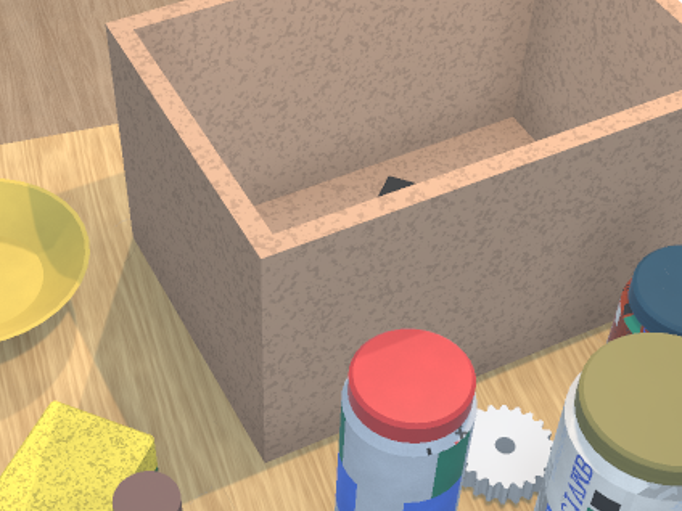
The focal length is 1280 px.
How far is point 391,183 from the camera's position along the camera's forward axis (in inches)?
31.82

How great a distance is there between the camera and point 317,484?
28.04 inches

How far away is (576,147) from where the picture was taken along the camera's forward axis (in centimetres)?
65.9

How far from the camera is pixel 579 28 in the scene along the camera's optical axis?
0.821 meters

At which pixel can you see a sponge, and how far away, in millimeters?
[55,506], 655 millimeters

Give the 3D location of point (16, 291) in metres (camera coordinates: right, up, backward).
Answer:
(-0.204, -0.023, -0.798)

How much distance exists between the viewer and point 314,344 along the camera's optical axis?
665mm

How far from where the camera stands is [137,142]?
29.15 inches

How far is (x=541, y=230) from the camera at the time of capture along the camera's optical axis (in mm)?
695

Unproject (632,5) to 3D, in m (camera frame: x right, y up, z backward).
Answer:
(0.170, 0.145, -0.765)

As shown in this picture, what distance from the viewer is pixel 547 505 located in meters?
0.650
